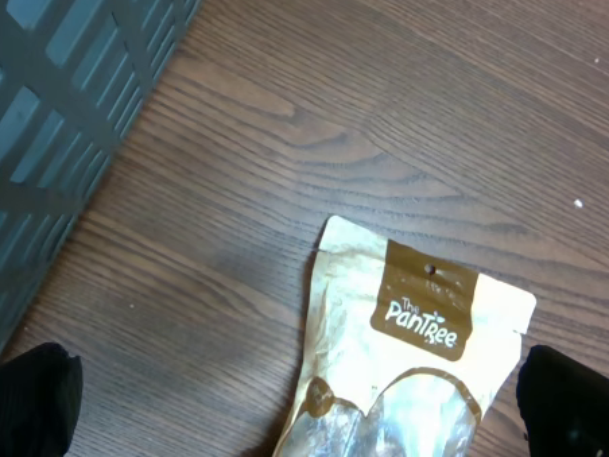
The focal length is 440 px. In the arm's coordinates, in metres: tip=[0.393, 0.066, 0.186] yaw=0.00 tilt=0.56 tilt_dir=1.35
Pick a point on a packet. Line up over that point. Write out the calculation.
Packet: pixel (419, 322)
Spot straight below the gripper: (243, 292)
Error right in the image ≈ 0.111 m
Error up in the image ≈ -0.017 m
Image right, in the arm's axes = (cos(yaw), sin(yaw)) = (cos(0.00), sin(0.00)) = (1.000, 0.000)
Image up, in the arm's axes = (-sin(yaw), cos(yaw)) = (0.000, 1.000)
Move = error right × image right + error up × image up = 0.111 × (1.000, 0.000) + (-0.017) × (0.000, 1.000) = (0.111, -0.017) m
Goal = tip + move = (0.393, 0.066) + (0.111, -0.017) = (0.504, 0.049) m
Length of the move = √(0.111² + (-0.017)²) = 0.112 m
Already lined up (within 0.02 m)? 0.112 ≥ 0.02, so no
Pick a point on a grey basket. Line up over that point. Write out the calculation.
Grey basket: pixel (8, 59)
Spot straight below the gripper: (243, 292)
Error right in the image ≈ -0.069 m
Error up in the image ≈ 0.074 m
Image right, in the arm's axes = (cos(yaw), sin(yaw)) = (cos(0.00), sin(0.00)) = (1.000, 0.000)
Image up, in the arm's axes = (-sin(yaw), cos(yaw)) = (0.000, 1.000)
Move = error right × image right + error up × image up = -0.069 × (1.000, 0.000) + 0.074 × (0.000, 1.000) = (-0.069, 0.074) m
Goal = tip + move = (0.393, 0.066) + (-0.069, 0.074) = (0.324, 0.140) m
Length of the move = √((-0.069)² + 0.074²) = 0.101 m
Already lined up (within 0.02 m)? 0.101 ≥ 0.02, so no
